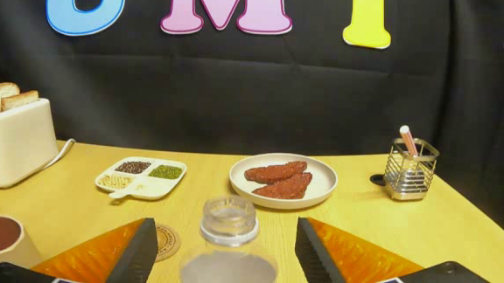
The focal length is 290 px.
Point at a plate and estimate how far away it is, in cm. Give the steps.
Position in the image: (325, 178)
Edge pixels: (230, 181), (337, 181)
Apparent size = 337 - 230 = 107 px
Real size ~ 18.9 cm
Distance from the camera = focal length * real size / apparent size = 290 * 18.9 / 107 = 51.2 cm
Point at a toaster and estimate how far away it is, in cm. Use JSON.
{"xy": [5, 136], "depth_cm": 41.5}
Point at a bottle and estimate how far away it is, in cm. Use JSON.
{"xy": [227, 270], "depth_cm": 13.8}
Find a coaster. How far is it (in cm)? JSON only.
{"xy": [165, 235], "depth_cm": 32.3}
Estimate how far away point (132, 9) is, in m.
0.716
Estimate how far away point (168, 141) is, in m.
0.785
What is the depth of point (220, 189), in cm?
46.3
